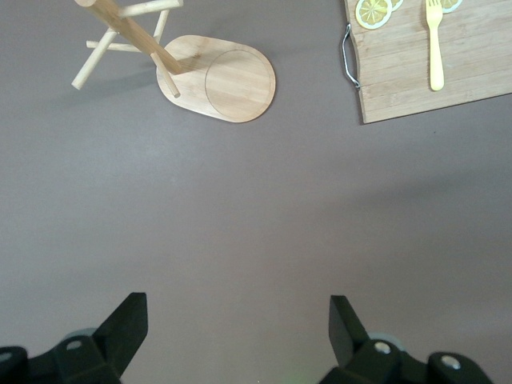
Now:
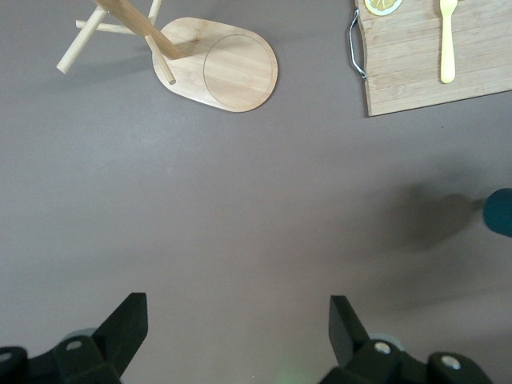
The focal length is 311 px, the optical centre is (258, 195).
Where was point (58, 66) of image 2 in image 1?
[73, 83]
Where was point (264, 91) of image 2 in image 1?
[263, 102]
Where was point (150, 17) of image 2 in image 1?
[155, 36]
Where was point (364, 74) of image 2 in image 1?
[358, 83]
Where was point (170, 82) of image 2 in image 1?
[175, 96]
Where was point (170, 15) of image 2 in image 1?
[173, 34]
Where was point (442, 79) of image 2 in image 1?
[432, 87]
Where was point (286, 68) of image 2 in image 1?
[284, 80]
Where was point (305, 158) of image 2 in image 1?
[304, 164]
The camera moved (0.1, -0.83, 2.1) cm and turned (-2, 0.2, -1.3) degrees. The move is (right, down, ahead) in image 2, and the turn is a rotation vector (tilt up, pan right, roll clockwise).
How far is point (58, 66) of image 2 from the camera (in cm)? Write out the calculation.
Match in image 1: (73, 83)
Lens distortion: small
Without the rotation = (73, 83) rotated by (2, -0.2, 1.3) degrees = (72, 66)
Parallax in x = 72 - 58 = 14 px
Pixels from centre = 72 - 258 = -186 px
Depth = (focal length × move right - pixels from centre × move ahead) / parallax = (311 × 0.1 - (-186) × 2.1) / 14 = (31.1 - (-390.6)) / 14 = 421.7 / 14 = 30.1 cm
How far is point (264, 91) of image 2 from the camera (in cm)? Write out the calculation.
Match in image 1: (263, 102)
Lens distortion: small
Without the rotation = (263, 102) rotated by (2, -0.2, 1.3) degrees = (264, 90)
Parallax in y = 90 - 91 = -1 px, too small to triangulate
Depth by eye ≈ 53.8 cm
